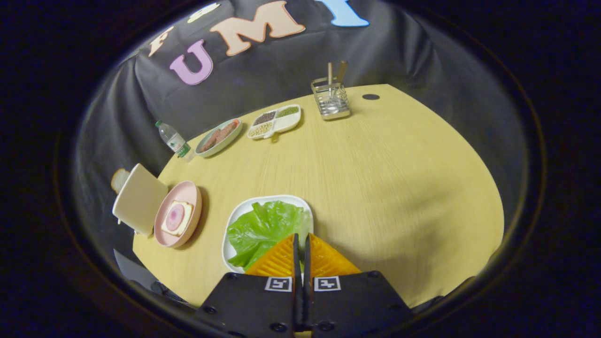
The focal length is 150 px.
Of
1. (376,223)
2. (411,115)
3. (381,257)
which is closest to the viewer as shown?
(381,257)

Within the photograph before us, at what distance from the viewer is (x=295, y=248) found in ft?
0.37

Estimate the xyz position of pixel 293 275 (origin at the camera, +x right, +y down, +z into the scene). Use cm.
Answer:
(-0.7, 7.1, 7.6)

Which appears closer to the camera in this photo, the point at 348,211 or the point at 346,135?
the point at 348,211

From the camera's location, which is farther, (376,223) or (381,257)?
(376,223)

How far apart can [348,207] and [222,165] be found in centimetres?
34.3

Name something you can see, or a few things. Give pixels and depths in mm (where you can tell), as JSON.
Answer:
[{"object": "wooden table", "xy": [385, 188], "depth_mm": 196}, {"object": "white tray", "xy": [302, 203]}, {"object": "pink plate", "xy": [190, 190], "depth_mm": 315}, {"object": "leafy greens", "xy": [263, 228], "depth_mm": 160}, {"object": "water bottle", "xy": [174, 140]}, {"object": "cream toaster", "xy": [139, 199]}]

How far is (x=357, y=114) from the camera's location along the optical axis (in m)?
0.36

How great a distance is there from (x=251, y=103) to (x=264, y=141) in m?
0.44

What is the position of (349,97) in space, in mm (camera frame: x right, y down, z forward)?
(153, -300, 445)

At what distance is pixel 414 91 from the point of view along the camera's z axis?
1.455 ft

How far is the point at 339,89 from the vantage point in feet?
0.97

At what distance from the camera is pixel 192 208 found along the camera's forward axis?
264 mm

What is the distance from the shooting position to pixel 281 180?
26.8cm

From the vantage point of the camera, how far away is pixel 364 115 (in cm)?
34.5

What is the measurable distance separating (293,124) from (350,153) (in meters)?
0.18

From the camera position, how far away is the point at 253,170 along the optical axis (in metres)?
0.32

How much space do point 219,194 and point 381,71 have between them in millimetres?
741
